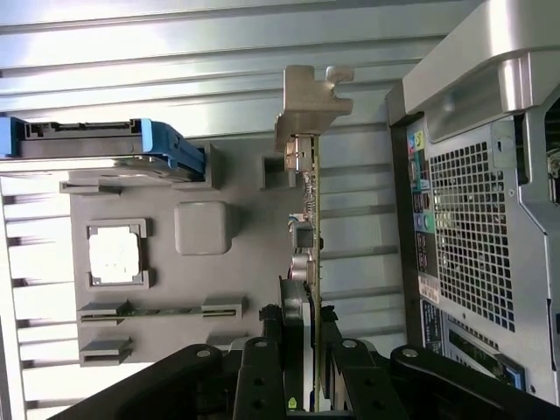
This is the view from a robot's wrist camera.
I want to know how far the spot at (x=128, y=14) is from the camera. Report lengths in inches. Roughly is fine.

13

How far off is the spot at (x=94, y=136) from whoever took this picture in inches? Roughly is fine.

7

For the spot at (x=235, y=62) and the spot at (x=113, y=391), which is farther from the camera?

spot at (x=235, y=62)

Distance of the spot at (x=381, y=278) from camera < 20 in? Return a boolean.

true

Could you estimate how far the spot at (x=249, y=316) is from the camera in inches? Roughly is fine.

13

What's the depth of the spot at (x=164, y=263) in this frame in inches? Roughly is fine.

13

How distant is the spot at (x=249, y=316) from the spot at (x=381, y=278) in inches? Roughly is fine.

5

